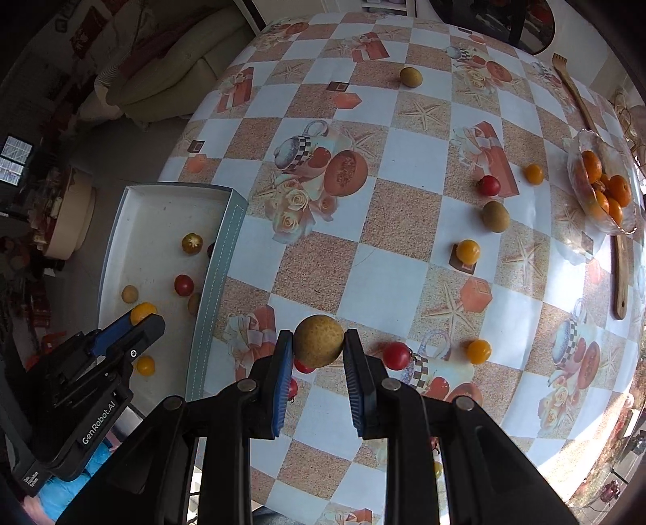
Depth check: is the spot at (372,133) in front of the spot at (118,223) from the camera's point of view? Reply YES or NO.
YES
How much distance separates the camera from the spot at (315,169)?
235 mm
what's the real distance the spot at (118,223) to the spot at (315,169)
291 mm
